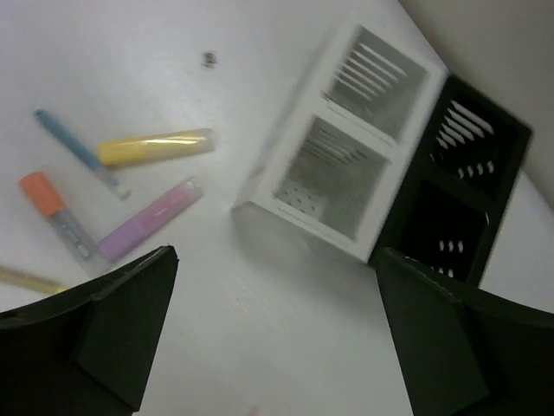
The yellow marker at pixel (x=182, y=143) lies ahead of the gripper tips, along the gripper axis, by 8.1 inches.
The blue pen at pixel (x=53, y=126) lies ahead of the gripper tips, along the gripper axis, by 7.8 inches.
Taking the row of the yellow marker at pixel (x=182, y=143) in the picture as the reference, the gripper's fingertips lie below it.
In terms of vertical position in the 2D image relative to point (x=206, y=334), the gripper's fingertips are further up.
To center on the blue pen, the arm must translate left.
